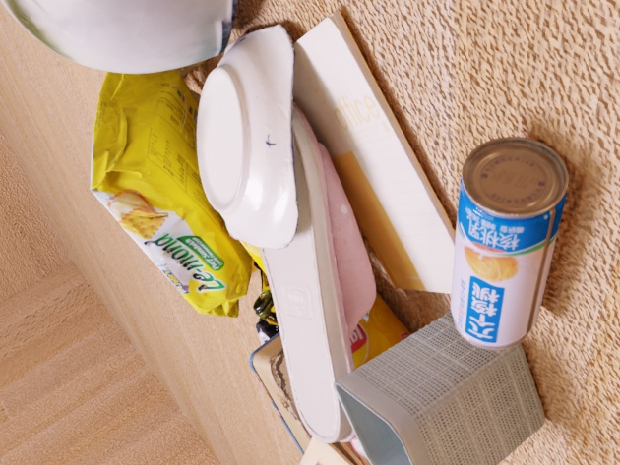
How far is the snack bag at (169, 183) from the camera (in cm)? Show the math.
Opposite edges: (121, 73), (204, 314)
Real span ≈ 23.8 cm
Span in the image = √((204 − 121)² + (314 − 73)²) = 255 px
Focal length ≈ 900 px
Distance = focal length × real span / span in the image = 900 × 23.8 / 255 = 84.0 cm
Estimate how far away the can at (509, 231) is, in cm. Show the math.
Opposite edges: (522, 138), (487, 348)
Real span ≈ 11.9 cm
Span in the image = √((522 − 487)² + (348 − 138)²) = 213 px
Distance = focal length × real span / span in the image = 900 × 11.9 / 213 = 50.3 cm
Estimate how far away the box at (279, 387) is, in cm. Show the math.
Opposite edges: (266, 341), (302, 455)
Real span ≈ 13.4 cm
Span in the image = √((302 − 266)² + (455 − 341)²) = 120 px
Distance = focal length × real span / span in the image = 900 × 13.4 / 120 = 100.5 cm
